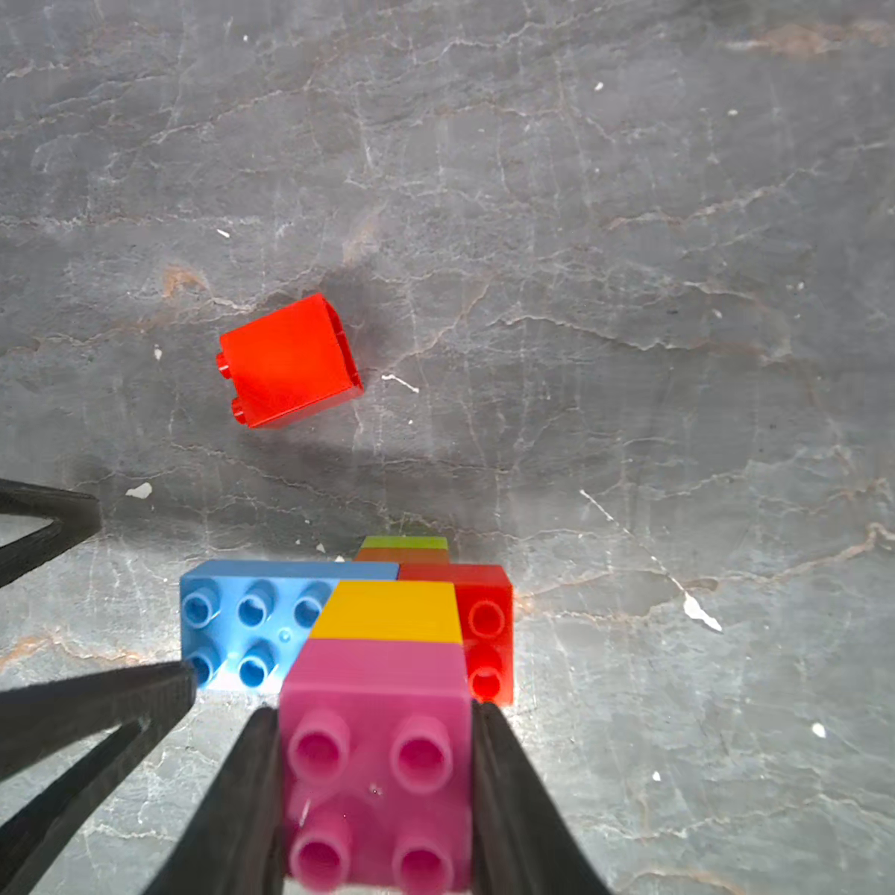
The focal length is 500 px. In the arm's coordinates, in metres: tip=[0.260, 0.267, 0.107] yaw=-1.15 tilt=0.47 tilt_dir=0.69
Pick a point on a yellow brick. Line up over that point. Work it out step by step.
Yellow brick: pixel (375, 610)
Spot straight below the gripper: (376, 731)
Offset right in the image ~ -0.002 m
Offset up in the image ~ 0.016 m
Image right, in the arm's axes = (cos(yaw), sin(yaw)) = (cos(-1.15), sin(-1.15)) = (0.408, -0.913)
Image up, in the arm's axes = (-sin(yaw), cos(yaw)) = (0.913, 0.408)
Move = offset right * image right + offset up * image up = -0.002 * (0.408, -0.913) + 0.016 * (0.913, 0.408) = (0.014, 0.008) m
Target = tip + move = (0.260, 0.267) + (0.014, 0.008) = (0.274, 0.275) m
Length of the move = sqrt(0.014**2 + 0.008**2) = 0.016 m
Already lined up (within 0.02 m)? 0.016 < 0.02, so yes
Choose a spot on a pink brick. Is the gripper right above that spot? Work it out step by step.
Pink brick: pixel (375, 703)
Spot straight below the gripper: (376, 731)
Offset right in the image ~ 0.001 m
Offset up in the image ~ 0.013 m
Image right, in the arm's axes = (cos(yaw), sin(yaw)) = (cos(-1.15), sin(-1.15)) = (0.408, -0.913)
Image up, in the arm's axes = (-sin(yaw), cos(yaw)) = (0.913, 0.408)
Move = offset right * image right + offset up * image up = 0.001 * (0.408, -0.913) + 0.013 * (0.913, 0.408) = (0.012, 0.004) m
Target = tip + move = (0.260, 0.267) + (0.012, 0.004) = (0.272, 0.271) m
Length of the move = sqrt(0.012**2 + 0.004**2) = 0.013 m
Lined up (within 0.02 m)? 0.013 < 0.02, so yes
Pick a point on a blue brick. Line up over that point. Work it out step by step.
Blue brick: pixel (250, 604)
Spot straight below the gripper: (376, 731)
Offset right in the image ~ -0.042 m
Offset up in the image ~ 0.008 m
Image right, in the arm's axes = (cos(yaw), sin(yaw)) = (cos(-1.15), sin(-1.15)) = (0.408, -0.913)
Image up, in the arm's axes = (-sin(yaw), cos(yaw)) = (0.913, 0.408)
Move = offset right * image right + offset up * image up = -0.042 * (0.408, -0.913) + 0.008 * (0.913, 0.408) = (-0.010, 0.042) m
Target = tip + move = (0.260, 0.267) + (-0.010, 0.042) = (0.250, 0.309) m
Length of the move = sqrt((-0.010)**2 + 0.042**2) = 0.043 m
Already lined up (within 0.02 m)? 0.043 >= 0.02, so no
